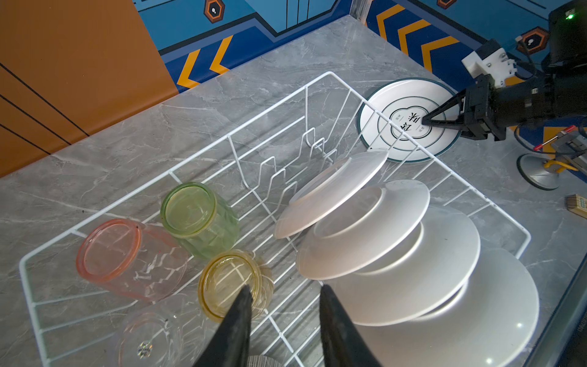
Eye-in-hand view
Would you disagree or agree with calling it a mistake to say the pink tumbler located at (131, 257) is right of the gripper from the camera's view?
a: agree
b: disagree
a
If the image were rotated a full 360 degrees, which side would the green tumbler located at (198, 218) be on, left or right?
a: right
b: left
b
